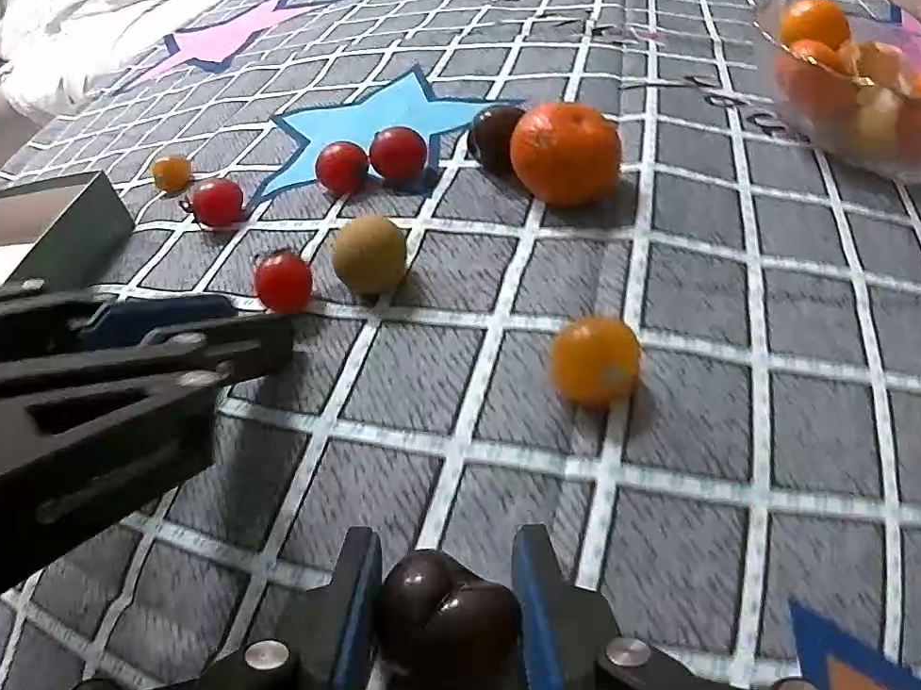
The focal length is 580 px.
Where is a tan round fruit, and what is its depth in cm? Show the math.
Position in the image: (370, 247)
Edges: (369, 214), (369, 294)
Size in pixels = 294 − 214 = 80 px
True size ≈ 2.5 cm
Distance = focal length × true size ÷ size in pixels = 580 × 2.5 ÷ 80 = 18.1 cm
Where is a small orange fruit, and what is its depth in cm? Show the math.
Position in the image: (596, 353)
Edges: (590, 407), (598, 315)
Size in pixels = √((598 − 590)² + (407 − 315)²) = 92 px
True size ≈ 2.3 cm
Distance = focal length × true size ÷ size in pixels = 580 × 2.3 ÷ 92 = 14.5 cm
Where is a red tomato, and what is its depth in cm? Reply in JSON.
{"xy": [281, 281], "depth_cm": 17.8}
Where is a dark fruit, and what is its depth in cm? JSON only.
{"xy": [449, 626], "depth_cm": 9.9}
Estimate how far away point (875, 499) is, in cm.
11.6
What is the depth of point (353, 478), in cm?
14.8
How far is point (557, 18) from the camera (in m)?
0.31
